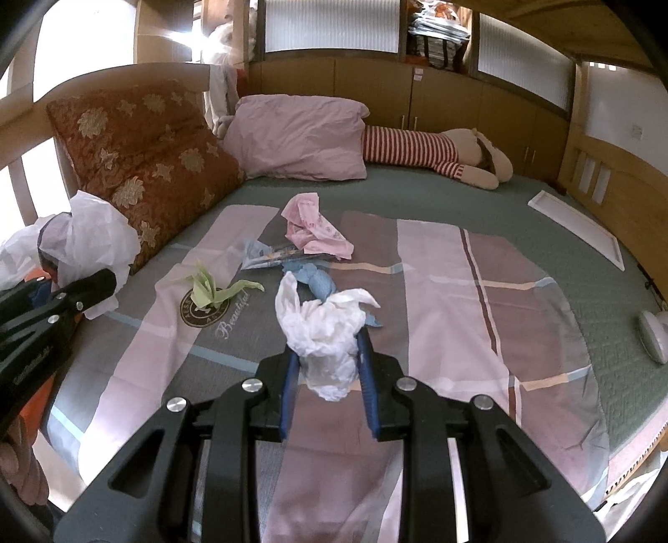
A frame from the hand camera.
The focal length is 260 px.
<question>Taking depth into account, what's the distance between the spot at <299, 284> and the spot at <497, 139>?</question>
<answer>136.5 cm</answer>
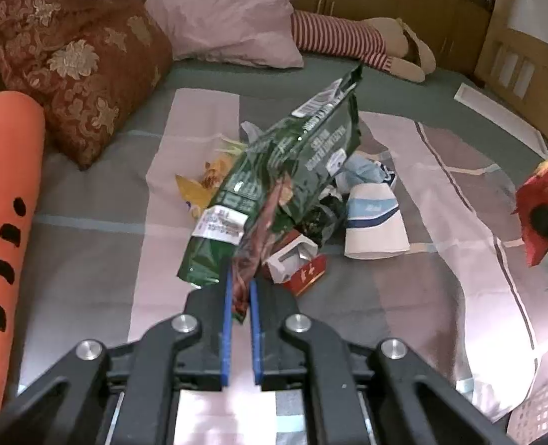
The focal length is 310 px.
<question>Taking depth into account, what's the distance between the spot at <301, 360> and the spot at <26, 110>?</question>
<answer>41.6 cm</answer>
